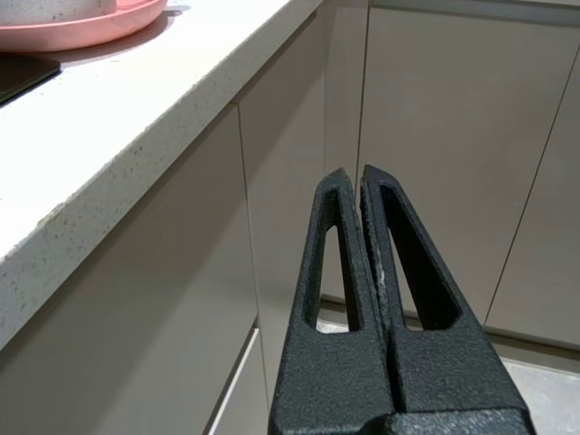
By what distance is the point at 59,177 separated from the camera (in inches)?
9.97

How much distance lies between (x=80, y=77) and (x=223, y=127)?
0.433ft

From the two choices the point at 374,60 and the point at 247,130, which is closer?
the point at 247,130

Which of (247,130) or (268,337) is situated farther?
(268,337)

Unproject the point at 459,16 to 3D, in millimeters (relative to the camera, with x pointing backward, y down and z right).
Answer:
(-702, -296, 248)

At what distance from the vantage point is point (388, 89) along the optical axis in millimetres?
807

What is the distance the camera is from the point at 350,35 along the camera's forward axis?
77.2 centimetres

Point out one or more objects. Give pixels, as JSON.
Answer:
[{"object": "plate", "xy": [140, 4]}]

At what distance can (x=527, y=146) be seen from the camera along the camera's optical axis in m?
0.789

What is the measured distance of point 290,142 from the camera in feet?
2.147

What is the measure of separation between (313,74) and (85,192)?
1.669 ft

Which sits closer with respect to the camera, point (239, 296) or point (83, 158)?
point (83, 158)

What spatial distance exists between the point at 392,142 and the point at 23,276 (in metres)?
0.727

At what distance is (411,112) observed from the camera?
820mm

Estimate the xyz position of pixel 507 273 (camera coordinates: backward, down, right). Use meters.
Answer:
(-0.967, 0.113, 0.436)

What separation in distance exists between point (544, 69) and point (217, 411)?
2.146 feet

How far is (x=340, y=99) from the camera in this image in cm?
84.4

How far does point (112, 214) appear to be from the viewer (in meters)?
0.280
